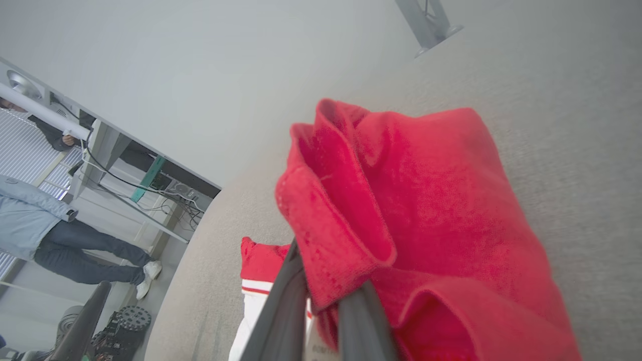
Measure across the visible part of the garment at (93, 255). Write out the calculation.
Actual size ~ 34.9 cm
Edges: (82, 283), (104, 233)
Apparent size = sqrt((104 - 82)**2 + (283 - 233)**2) = 55 px
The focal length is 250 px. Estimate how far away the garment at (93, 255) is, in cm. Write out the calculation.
Depth = focal length * actual size / apparent size = 250 * 34.9 / 55 = 158.6 cm
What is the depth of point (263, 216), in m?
0.40
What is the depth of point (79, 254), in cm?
155.0
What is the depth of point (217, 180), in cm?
106.4
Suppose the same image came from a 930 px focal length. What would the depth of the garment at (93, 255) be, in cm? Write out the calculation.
Depth = focal length * actual size / apparent size = 930 * 34.9 / 55 = 590.1 cm
